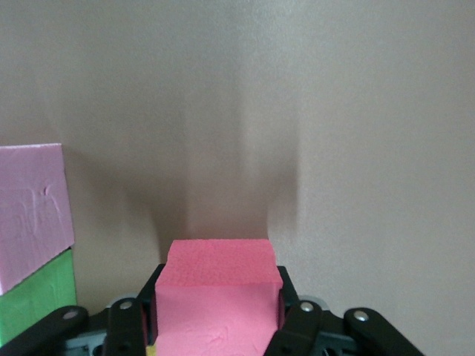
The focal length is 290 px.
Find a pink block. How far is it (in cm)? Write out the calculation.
Position in the image: (35, 213)
Opposite edges: (36, 144), (36, 269)
Size in pixels = 269 - 144 = 125 px
Physical size ~ 6.3 cm
Depth = focal length * physical size / size in pixels = 290 * 6.3 / 125 = 14.6 cm
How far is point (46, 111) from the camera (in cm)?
16.5
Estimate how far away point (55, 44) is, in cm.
16.0
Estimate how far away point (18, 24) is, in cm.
15.8
